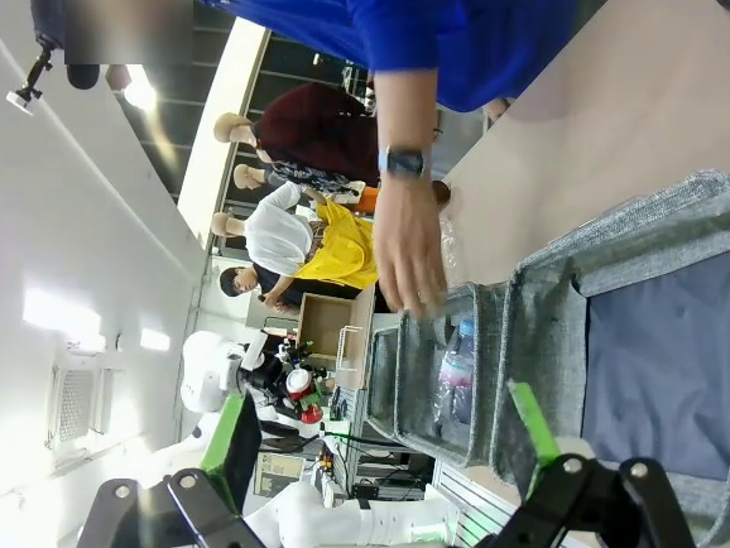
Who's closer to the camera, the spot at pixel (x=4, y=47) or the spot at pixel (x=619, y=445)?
spot at pixel (x=619, y=445)
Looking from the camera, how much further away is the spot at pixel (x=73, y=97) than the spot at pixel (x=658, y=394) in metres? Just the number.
1.85
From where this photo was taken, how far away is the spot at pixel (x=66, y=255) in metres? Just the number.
2.42
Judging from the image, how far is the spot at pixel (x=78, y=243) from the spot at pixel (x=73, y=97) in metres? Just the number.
0.94
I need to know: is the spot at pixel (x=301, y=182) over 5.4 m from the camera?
No
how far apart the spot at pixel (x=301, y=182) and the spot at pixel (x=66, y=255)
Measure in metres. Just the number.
1.56
